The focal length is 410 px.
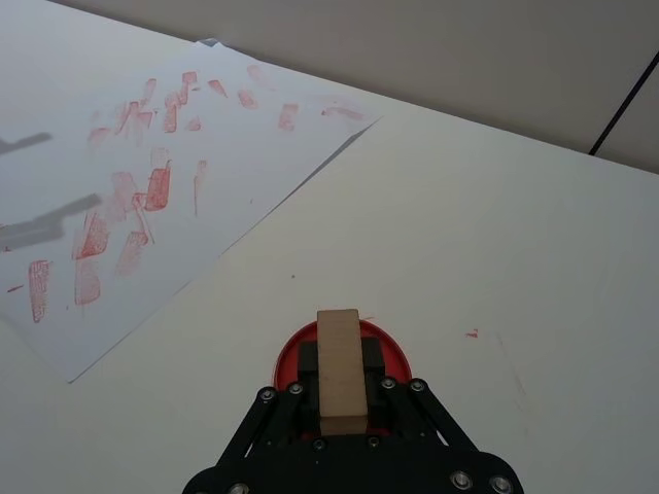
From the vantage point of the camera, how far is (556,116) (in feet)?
1.107

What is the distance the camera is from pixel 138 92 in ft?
1.122

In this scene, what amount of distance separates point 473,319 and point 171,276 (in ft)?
0.566

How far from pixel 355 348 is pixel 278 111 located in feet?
0.811

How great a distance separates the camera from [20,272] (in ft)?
0.720

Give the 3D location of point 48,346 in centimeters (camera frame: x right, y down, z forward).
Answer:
(-13.5, 4.8, 19.5)

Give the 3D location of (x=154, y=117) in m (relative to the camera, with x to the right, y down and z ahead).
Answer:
(-0.137, -0.104, 0.321)

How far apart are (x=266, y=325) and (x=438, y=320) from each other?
95 millimetres

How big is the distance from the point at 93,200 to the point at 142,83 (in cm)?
14.5

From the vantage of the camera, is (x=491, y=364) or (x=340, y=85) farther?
(x=340, y=85)

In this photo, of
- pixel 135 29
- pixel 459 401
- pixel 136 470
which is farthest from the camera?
pixel 135 29

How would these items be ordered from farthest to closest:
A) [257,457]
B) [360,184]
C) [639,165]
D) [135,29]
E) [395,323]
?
[135,29]
[639,165]
[360,184]
[395,323]
[257,457]

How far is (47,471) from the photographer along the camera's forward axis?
162 mm

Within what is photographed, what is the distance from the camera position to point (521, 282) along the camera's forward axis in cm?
25.4

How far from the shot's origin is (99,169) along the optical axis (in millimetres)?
278

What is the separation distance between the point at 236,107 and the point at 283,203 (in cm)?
11.6

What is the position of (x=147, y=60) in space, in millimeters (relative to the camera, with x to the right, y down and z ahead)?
(-168, -175, 375)

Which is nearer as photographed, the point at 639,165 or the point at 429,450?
the point at 429,450

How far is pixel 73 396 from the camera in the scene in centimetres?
18.1

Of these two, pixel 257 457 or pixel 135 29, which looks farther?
pixel 135 29

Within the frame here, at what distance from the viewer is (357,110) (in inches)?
13.90

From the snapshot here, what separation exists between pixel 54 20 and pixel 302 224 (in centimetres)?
36.8

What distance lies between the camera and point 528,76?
1.060ft
